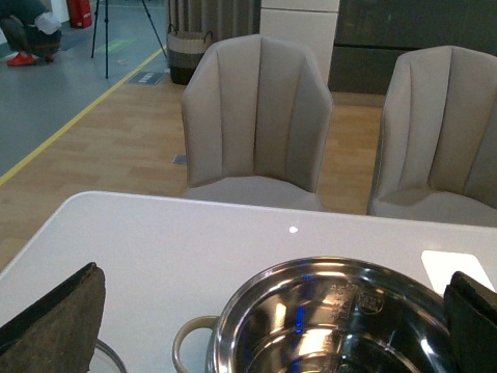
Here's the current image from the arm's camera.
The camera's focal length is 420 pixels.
Question: gripper has to go right for the pot at pixel 319,266? Answer yes or no.
Answer: yes

Question: Checking: how far is the pot at pixel 319,266 from my camera right now?
Answer: approximately 43.3 cm

